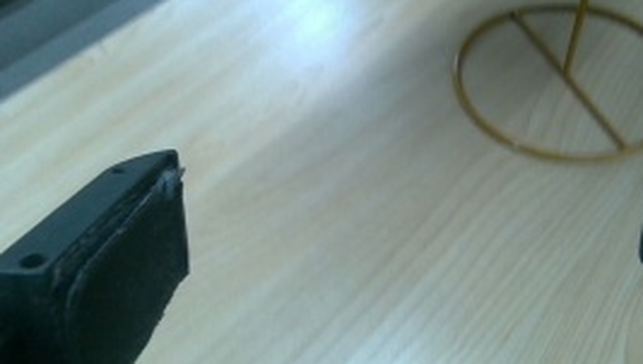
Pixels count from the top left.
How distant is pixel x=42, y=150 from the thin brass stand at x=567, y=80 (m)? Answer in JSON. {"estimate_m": 0.392}
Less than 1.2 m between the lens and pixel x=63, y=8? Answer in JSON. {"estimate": false}
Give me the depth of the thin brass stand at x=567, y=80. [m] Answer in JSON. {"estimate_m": 0.358}
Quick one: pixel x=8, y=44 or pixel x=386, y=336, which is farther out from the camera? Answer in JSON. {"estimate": "pixel x=8, y=44"}
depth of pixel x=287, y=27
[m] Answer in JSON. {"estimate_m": 0.442}
